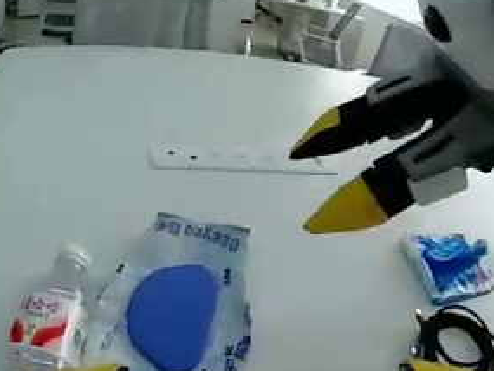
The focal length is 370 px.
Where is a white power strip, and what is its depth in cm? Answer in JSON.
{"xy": [163, 158], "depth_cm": 49.3}
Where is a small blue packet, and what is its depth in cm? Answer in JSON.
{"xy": [453, 264], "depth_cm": 41.4}
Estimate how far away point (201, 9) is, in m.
1.031
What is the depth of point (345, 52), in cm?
313.9
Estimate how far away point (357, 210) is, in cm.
19.9
